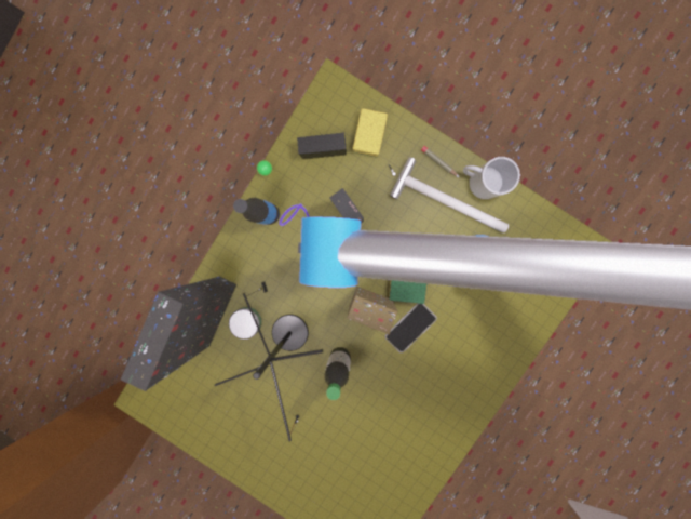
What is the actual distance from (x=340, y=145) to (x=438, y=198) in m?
0.292

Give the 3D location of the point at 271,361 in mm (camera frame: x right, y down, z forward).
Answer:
(-159, 219, 741)

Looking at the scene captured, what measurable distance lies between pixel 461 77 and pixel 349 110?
88.6 centimetres

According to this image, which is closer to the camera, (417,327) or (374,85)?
(417,327)

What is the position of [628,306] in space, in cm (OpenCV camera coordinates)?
(128.1, 21.2, 155.7)

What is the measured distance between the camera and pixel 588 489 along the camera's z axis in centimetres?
161.2

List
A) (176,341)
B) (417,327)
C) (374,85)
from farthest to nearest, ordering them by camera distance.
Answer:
1. (374,85)
2. (417,327)
3. (176,341)

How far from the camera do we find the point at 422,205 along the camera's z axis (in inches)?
36.98

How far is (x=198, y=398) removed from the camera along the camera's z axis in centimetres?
100.1

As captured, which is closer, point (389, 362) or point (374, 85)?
point (389, 362)

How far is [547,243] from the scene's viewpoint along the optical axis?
1.182 ft

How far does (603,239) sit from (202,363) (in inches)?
45.67

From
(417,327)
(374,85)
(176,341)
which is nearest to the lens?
(176,341)

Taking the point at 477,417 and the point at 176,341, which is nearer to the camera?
the point at 176,341

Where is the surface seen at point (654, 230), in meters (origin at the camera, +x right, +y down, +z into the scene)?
(1.377, -0.127, 1.533)

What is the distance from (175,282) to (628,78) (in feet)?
7.368

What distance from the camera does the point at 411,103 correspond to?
5.092 ft

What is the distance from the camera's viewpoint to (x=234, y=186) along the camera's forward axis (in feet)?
5.288

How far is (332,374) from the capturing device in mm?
805

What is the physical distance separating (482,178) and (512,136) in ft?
2.924

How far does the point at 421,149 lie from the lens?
919 mm

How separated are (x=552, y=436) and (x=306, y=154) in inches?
66.46

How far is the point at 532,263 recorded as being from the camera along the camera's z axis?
0.353 meters
